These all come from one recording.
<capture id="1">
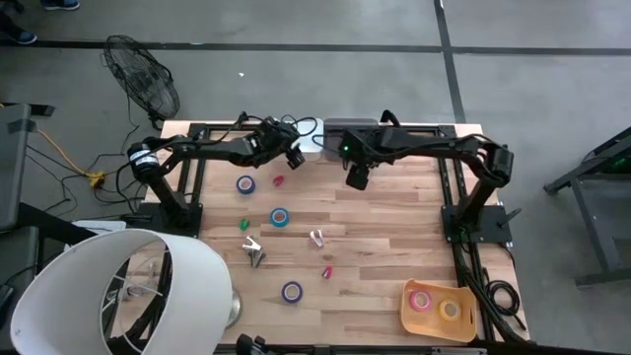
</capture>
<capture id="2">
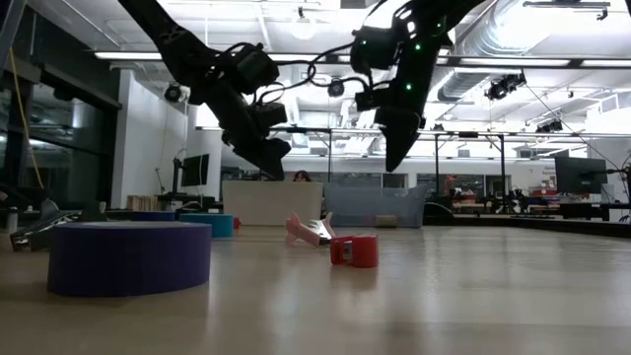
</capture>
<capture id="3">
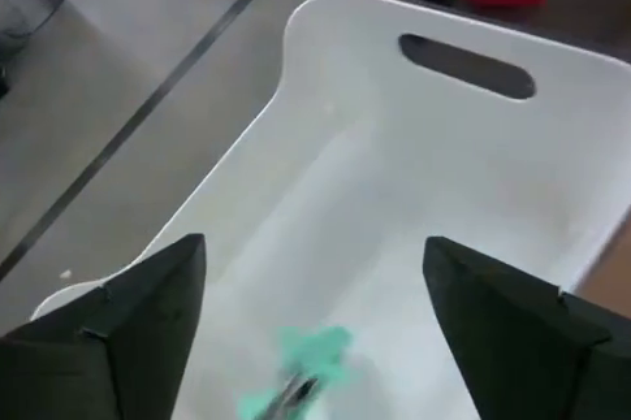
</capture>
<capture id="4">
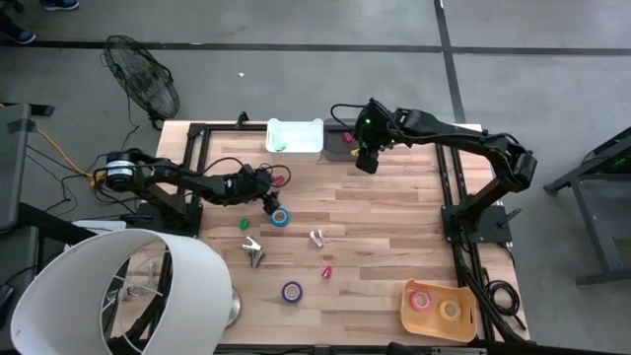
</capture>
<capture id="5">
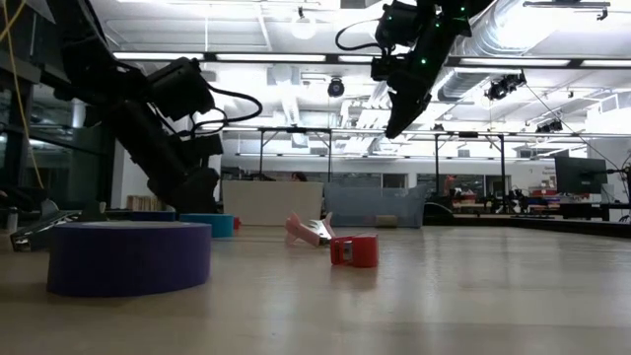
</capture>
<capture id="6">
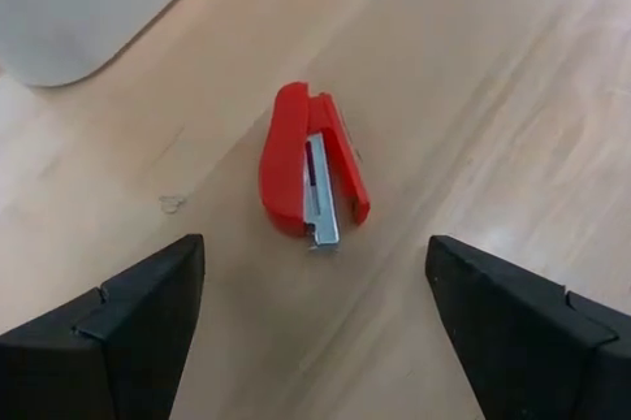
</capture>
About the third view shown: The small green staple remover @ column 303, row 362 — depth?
187mm
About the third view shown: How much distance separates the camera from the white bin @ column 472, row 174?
190mm
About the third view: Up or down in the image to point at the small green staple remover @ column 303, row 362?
down
